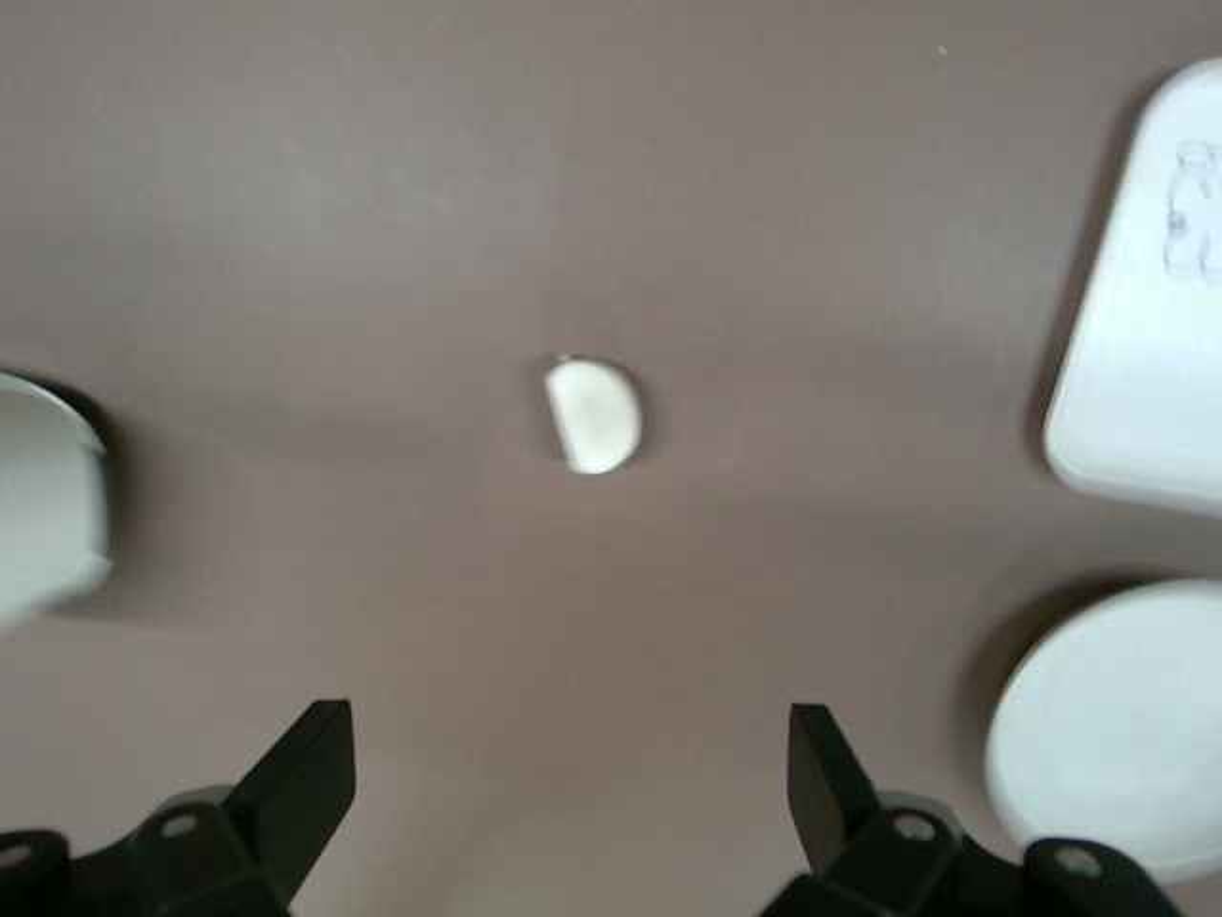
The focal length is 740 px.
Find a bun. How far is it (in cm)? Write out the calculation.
Pixel: (594, 415)
Opposite edges: (584, 357), (610, 470)
Span in pixels = √((610 - 584)² + (470 - 357)²) = 116 px
Actual span ≈ 6.4 cm
Depth = focal length · actual span / span in pixels = 740 · 6.4 / 116 = 40.8 cm
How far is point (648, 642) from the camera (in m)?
0.476
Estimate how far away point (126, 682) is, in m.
0.503
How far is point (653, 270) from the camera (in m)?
0.417
